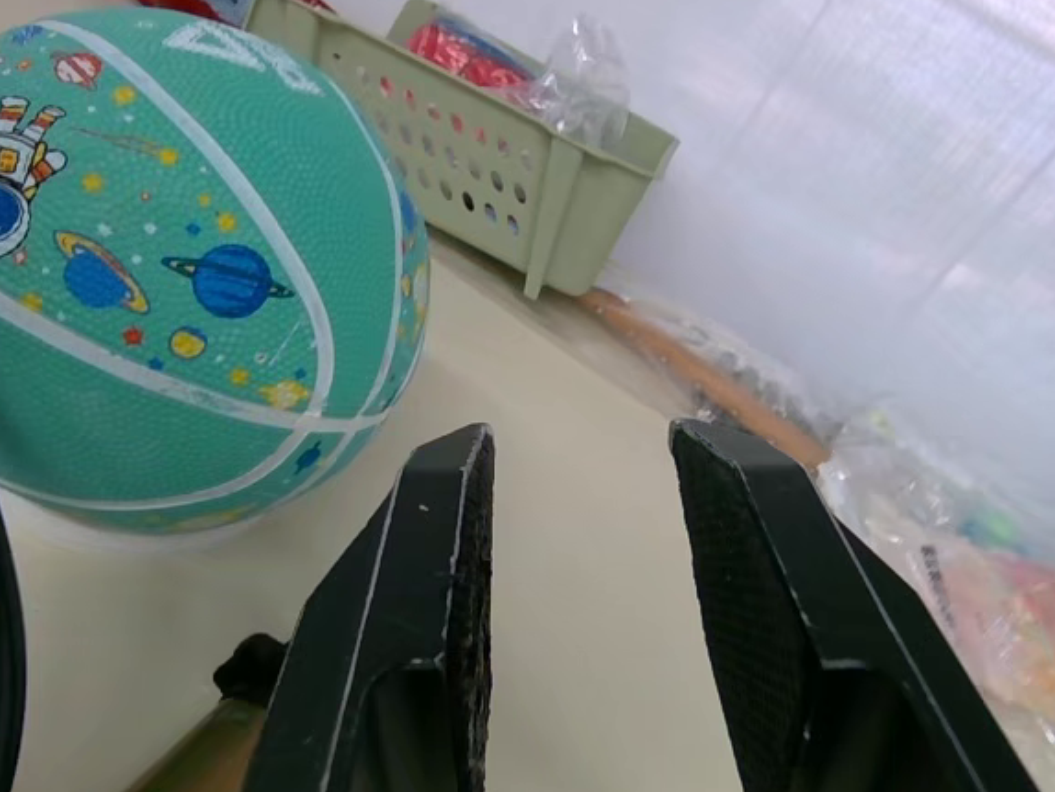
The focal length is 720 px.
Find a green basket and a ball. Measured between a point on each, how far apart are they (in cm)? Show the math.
Green basket: pixel (532, 195), depth ~ 48.4 cm
Ball: pixel (175, 287), depth ~ 17.8 cm
Difference in the image plane ~ 14.8 cm
Depth difference = 48.4 - 17.8 = 30.6 cm
Total distance = sqrt(difference in the image plane**2 + depth difference**2) = sqrt(14.8**2 + 30.6**2) = 34.0 cm
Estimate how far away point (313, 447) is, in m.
0.223
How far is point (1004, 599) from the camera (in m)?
0.426
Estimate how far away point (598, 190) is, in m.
0.469
